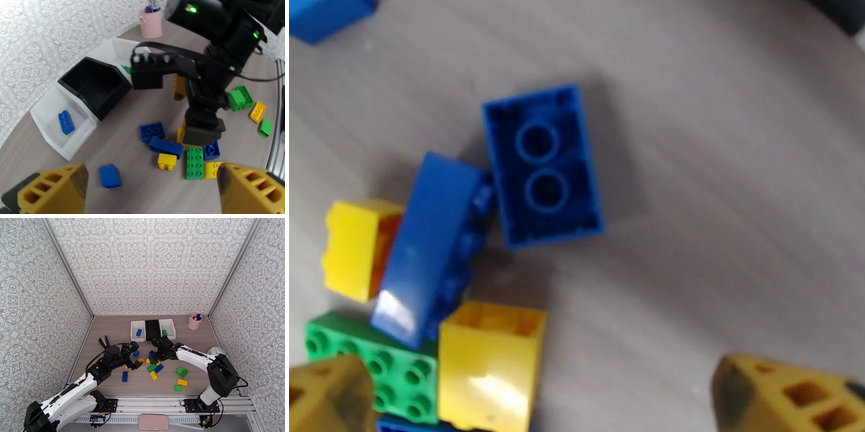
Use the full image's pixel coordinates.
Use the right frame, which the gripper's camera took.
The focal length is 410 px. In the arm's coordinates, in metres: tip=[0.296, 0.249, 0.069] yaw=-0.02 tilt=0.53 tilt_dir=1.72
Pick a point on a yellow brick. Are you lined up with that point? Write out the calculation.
Yellow brick: pixel (487, 366)
Spot straight below the gripper: (568, 318)
Offset right in the picture ≈ -0.024 m
Offset up in the picture ≈ -0.008 m
Picture right, in the arm's axes = (cos(yaw), sin(yaw)) = (cos(-0.02), sin(-0.02)) = (1.000, -0.020)
Picture up, in the arm's axes = (-sin(yaw), cos(yaw)) = (0.020, 1.000)
Move = offset right × picture right + offset up × picture up = -0.024 × (1.000, -0.020) + (-0.008) × (0.020, 1.000) = (-0.024, -0.008) m
New position = tip + move = (0.296, 0.249) + (-0.024, -0.008) = (0.272, 0.241) m
Length of the move = √((-0.024)² + (-0.008)²) = 0.025 m
Lined up (within 0.02 m)? 0.025 ≥ 0.02, so no
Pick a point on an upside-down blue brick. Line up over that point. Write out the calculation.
Upside-down blue brick: pixel (543, 165)
Spot straight below the gripper: (568, 318)
Offset right in the picture ≈ -0.006 m
Offset up in the picture ≈ 0.057 m
Picture right, in the arm's axes = (cos(yaw), sin(yaw)) = (cos(-0.02), sin(-0.02)) = (1.000, -0.020)
Picture up, in the arm's axes = (-sin(yaw), cos(yaw)) = (0.020, 1.000)
Move = offset right × picture right + offset up × picture up = -0.006 × (1.000, -0.020) + 0.057 × (0.020, 1.000) = (-0.005, 0.057) m
New position = tip + move = (0.296, 0.249) + (-0.005, 0.057) = (0.291, 0.306) m
Length of the move = √((-0.005)² + 0.057²) = 0.057 m
Lined up before the move (within 0.02 m)? 0.057 ≥ 0.02, so no
